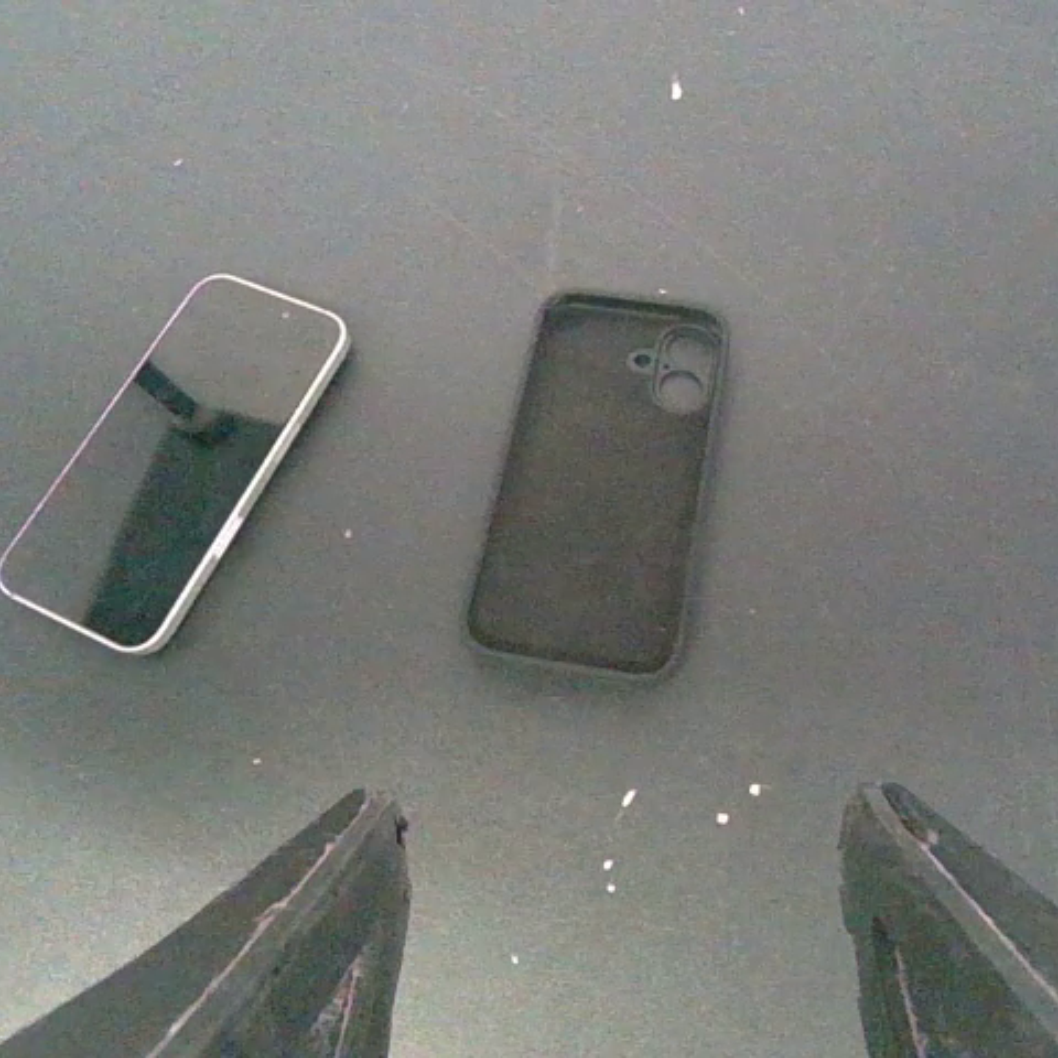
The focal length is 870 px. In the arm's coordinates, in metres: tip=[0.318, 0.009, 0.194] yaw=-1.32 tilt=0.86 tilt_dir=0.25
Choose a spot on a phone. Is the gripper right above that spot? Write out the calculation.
Phone: pixel (115, 552)
Going straight down, the gripper lands at: (617, 878)
Error right in the picture ~ -0.181 m
Error up in the picture ~ 0.107 m
Picture right, in the arm's axes = (cos(yaw), sin(yaw)) = (cos(-1.32), sin(-1.32)) = (0.248, -0.969)
Picture up, in the arm's axes = (-sin(yaw), cos(yaw)) = (0.969, 0.248)
Move = error right * picture right + error up * picture up = -0.181 * (0.248, -0.969) + 0.107 * (0.969, 0.248) = (0.059, 0.202) m
Target = tip + move = (0.318, 0.009) + (0.059, 0.202) = (0.377, 0.211) m
Distance to move = sqrt(0.059**2 + 0.202**2) = 0.210 m
Lined up (within 0.02 m)? 0.210 >= 0.02, so no
